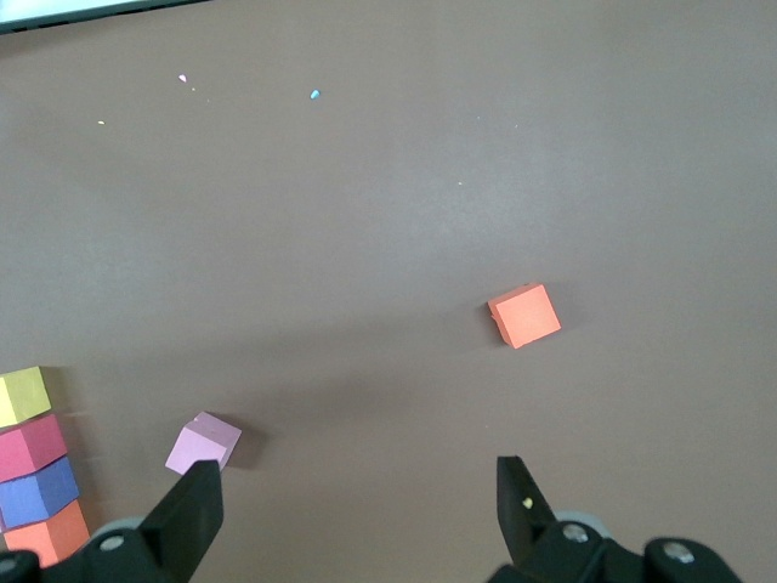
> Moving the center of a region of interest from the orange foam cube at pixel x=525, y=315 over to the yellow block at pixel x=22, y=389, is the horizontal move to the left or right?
left
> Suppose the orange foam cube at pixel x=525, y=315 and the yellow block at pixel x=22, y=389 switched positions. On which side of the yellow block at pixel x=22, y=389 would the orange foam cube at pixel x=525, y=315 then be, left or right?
left
